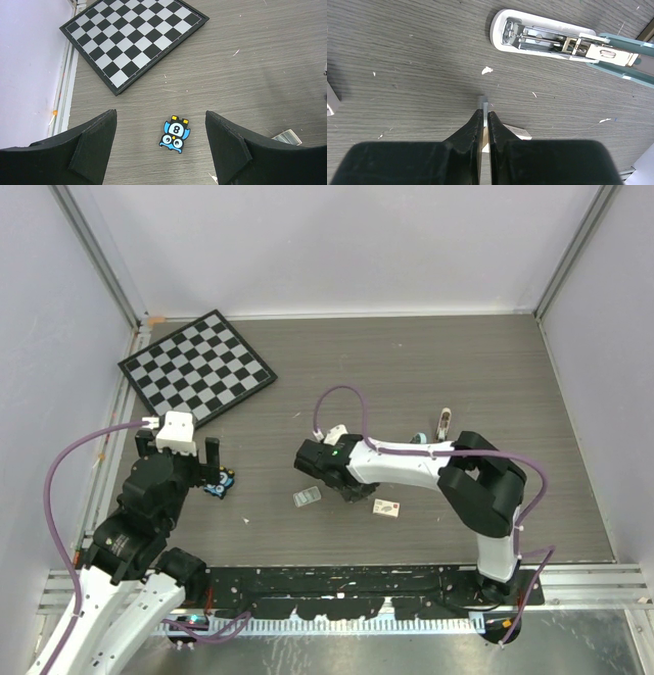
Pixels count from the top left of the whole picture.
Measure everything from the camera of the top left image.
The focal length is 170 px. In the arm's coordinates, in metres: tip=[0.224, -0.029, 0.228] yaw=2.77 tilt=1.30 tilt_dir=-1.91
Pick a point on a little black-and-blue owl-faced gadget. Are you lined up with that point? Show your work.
Little black-and-blue owl-faced gadget: at (174, 133)
Spot straight below the gripper: (174, 143)
Offset right in the picture ~ 0.000 m
Offset up in the picture ~ 0.020 m
Picture right, in the arm's axes = (cos(yaw), sin(yaw)) = (cos(2.77), sin(2.77)) = (-0.932, 0.363)
Picture up, in the arm's axes = (-sin(yaw), cos(yaw)) = (-0.363, -0.932)
Move = offset right * picture right + offset up * picture up = 0.000 * (-0.932, 0.363) + 0.020 * (-0.363, -0.932) = (-0.007, -0.019) m
Goal = tip + move = (0.224, -0.029) + (-0.007, -0.019) = (0.217, -0.048) m
Length of the move = sqrt((-0.007)**2 + (-0.019)**2) = 0.02025 m
Lined up (within 0.02 m)? 0.02025 >= 0.02, so no
